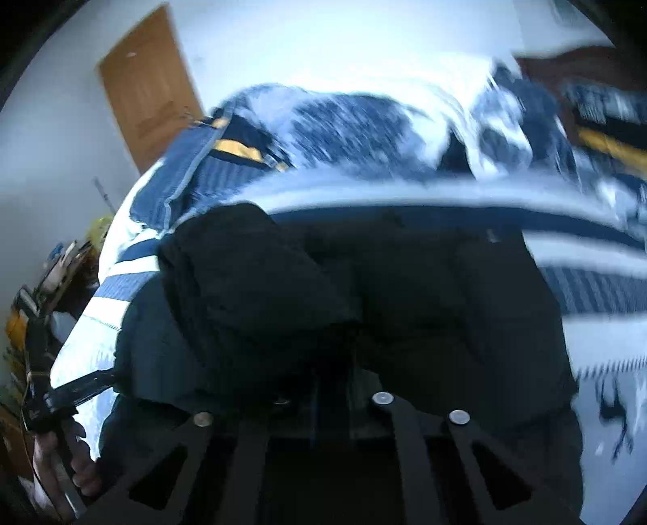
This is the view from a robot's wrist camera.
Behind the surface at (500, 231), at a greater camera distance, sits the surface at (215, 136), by 0.351 metres.
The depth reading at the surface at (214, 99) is 1.360 metres.
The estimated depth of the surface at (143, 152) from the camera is 1.660 metres.
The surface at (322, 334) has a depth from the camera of 0.112 metres.
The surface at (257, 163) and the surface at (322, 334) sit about 0.746 metres from each other.
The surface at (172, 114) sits 1.417 metres from the camera.
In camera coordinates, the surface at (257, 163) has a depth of 0.699 metres.
